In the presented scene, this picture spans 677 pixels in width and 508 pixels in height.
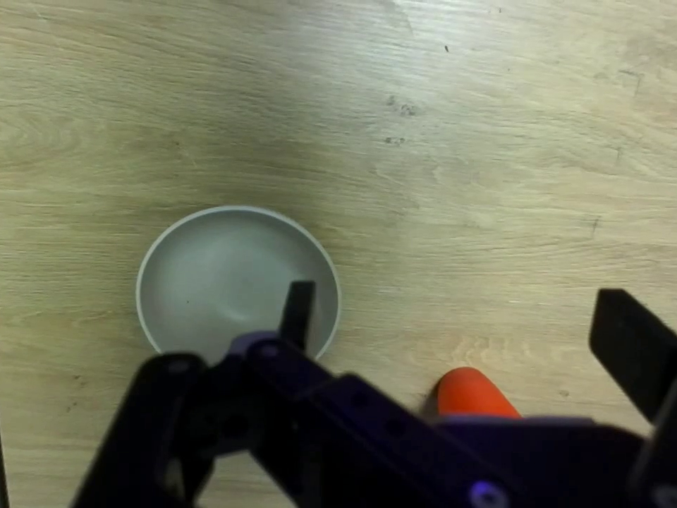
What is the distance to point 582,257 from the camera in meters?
0.47

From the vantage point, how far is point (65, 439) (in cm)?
50.2

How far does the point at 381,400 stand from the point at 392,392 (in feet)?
1.42

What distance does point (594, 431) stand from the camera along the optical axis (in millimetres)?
93

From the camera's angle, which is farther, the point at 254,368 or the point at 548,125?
the point at 548,125

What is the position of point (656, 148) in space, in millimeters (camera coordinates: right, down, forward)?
(274, -91, 443)

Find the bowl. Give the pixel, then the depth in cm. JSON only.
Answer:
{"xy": [216, 272], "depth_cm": 44.4}

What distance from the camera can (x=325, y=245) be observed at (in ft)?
1.49

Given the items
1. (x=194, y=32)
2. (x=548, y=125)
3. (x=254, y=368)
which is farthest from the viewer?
(x=548, y=125)

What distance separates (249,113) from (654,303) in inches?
16.33

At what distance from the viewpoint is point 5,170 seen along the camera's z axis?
416mm

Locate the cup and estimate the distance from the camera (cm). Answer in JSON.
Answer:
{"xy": [472, 396], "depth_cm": 45.3}

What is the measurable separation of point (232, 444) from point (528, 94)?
0.39m

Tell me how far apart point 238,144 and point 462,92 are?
0.19 m

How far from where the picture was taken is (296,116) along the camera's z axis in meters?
0.42

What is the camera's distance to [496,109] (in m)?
0.42

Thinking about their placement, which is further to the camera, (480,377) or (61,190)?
(480,377)

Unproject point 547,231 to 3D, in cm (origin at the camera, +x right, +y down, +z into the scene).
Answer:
(18.8, -2.1, 46.2)

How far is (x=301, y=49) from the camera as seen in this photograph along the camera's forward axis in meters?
0.40
